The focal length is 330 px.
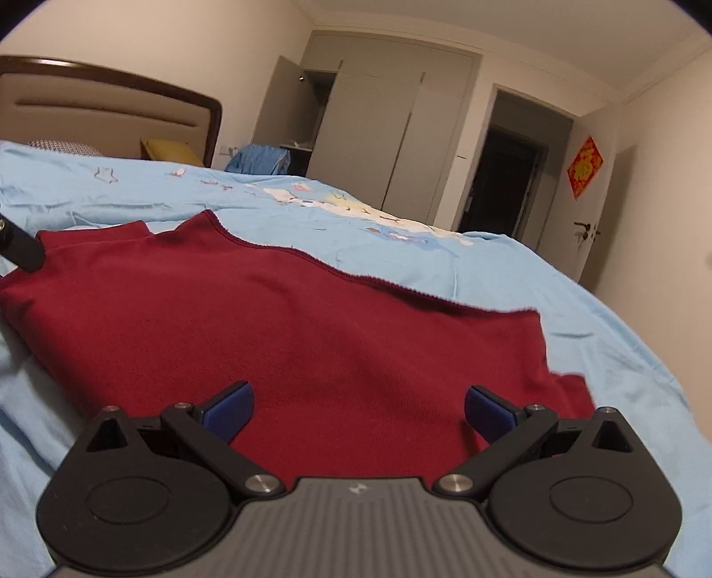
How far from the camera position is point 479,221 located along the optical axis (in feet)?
13.132

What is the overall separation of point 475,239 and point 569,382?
1311 mm

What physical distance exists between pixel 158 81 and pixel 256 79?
47.67 inches

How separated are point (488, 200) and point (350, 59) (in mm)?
2486

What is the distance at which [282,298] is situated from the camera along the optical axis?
0.742ft

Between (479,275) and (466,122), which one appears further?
(466,122)

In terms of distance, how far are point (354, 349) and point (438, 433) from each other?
71 millimetres

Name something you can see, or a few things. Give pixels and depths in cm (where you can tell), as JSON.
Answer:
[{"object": "red decoration", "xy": [585, 167], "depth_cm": 192.6}, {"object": "headboard", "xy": [111, 111], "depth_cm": 112.5}, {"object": "dark doorway", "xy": [507, 178], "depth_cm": 382.4}, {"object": "bedspread", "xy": [490, 267]}]

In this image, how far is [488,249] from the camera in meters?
1.097

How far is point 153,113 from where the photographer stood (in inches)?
55.09

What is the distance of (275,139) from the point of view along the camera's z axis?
291.6cm

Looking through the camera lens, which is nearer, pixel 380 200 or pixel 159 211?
pixel 159 211

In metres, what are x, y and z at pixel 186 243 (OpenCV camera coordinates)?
(-0.177, -0.067, 0.302)

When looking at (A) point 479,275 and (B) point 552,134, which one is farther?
(B) point 552,134

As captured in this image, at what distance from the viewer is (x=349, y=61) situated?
256.5 cm

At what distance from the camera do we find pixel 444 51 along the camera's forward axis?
2.315 meters

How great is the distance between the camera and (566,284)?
0.741 meters

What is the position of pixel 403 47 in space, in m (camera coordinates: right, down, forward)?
(0.437, -2.501, 2.396)
